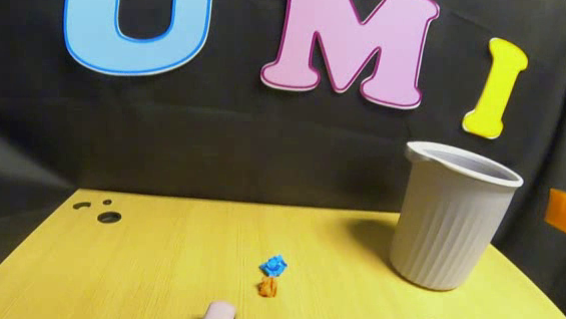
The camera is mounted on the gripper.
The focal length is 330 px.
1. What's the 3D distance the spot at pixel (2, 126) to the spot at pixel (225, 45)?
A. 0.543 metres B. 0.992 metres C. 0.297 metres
A. 0.543 metres
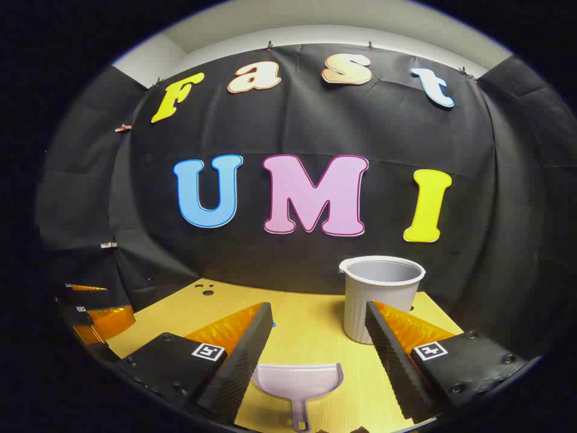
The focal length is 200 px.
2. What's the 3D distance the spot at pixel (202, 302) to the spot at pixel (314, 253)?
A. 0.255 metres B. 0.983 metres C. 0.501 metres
C. 0.501 metres
